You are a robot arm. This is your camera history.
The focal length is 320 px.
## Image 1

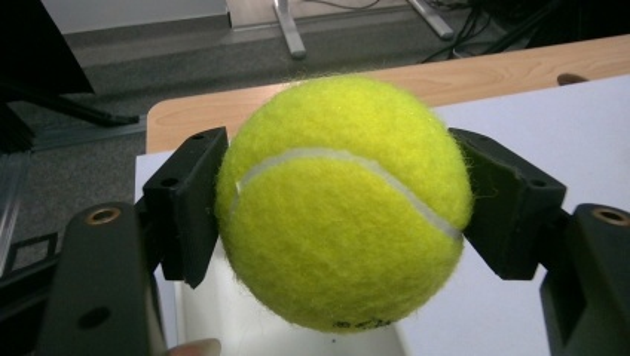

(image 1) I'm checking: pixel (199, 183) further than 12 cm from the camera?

Nope.

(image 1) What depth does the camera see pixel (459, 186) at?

8.2 cm.

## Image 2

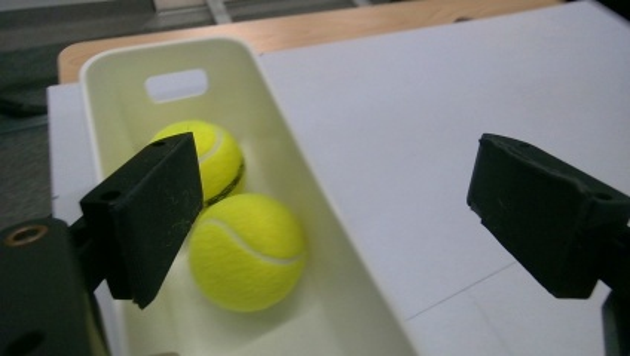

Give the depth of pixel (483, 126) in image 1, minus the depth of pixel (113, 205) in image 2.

28.9 cm.

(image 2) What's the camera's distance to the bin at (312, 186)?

16.5 cm.

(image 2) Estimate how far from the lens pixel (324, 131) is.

30.6 cm.

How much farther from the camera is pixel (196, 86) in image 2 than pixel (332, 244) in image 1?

24.7 cm.

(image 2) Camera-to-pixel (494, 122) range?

34.2 cm.

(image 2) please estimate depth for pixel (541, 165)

7.3 cm.

